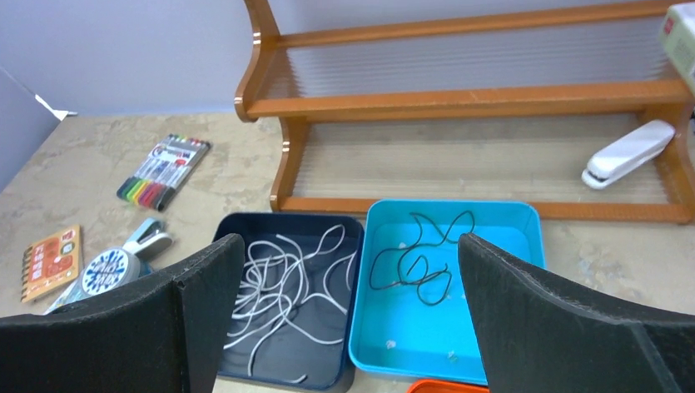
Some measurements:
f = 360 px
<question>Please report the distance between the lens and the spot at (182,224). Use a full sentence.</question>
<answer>The spot at (182,224) sits 539 mm from the camera.</answer>
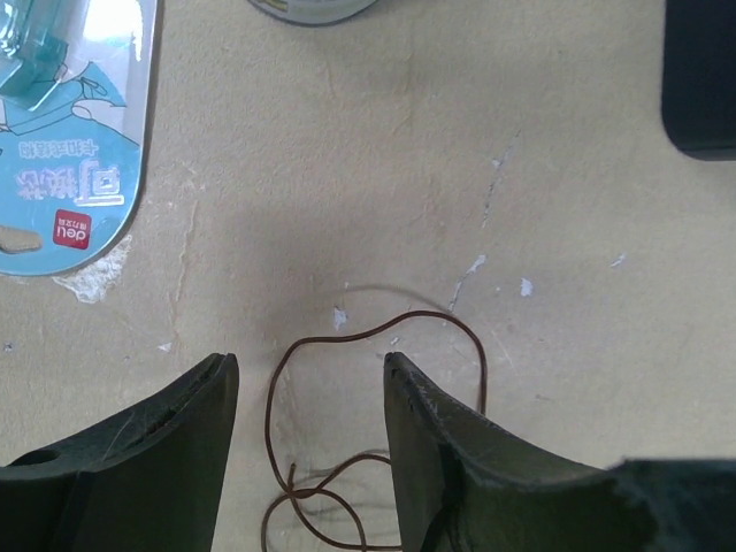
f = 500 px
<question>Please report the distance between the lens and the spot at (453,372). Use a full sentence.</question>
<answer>The spot at (453,372) sits 194 mm from the camera.</answer>
